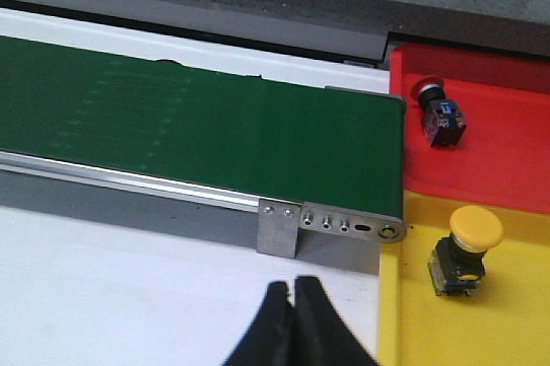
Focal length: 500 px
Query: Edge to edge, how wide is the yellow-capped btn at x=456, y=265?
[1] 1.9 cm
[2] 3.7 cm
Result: [2] 3.7 cm
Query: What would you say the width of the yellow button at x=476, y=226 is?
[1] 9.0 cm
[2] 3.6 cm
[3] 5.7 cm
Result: [2] 3.6 cm
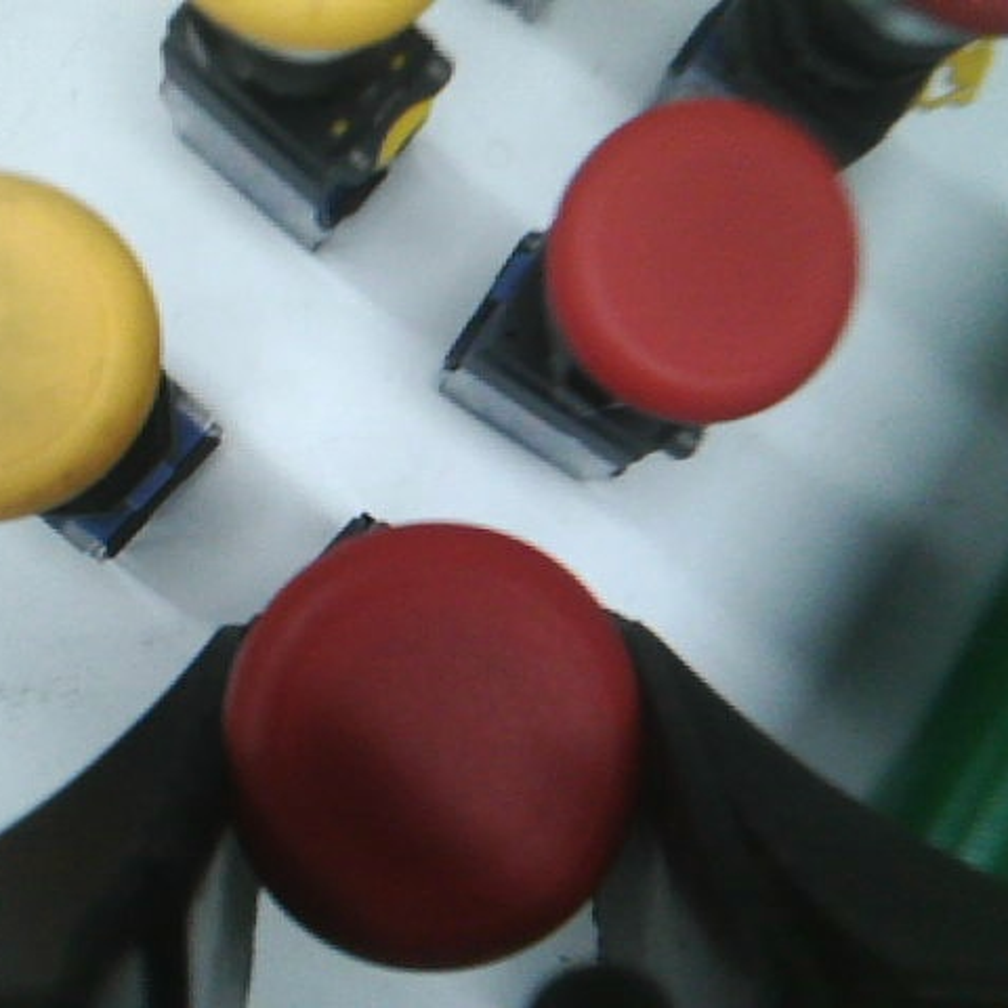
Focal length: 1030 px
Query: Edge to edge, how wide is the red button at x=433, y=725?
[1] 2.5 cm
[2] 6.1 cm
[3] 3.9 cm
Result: [3] 3.9 cm
